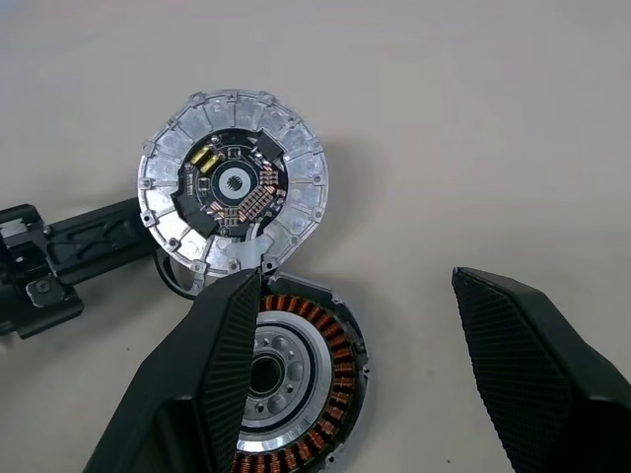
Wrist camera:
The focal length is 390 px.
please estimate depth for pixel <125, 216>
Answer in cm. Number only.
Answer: 18.7
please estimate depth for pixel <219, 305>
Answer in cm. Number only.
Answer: 7.6
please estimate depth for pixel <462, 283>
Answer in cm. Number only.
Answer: 9.9
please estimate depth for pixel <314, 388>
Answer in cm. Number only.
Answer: 15.3
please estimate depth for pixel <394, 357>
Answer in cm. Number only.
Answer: 17.1
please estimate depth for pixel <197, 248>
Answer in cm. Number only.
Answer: 18.2
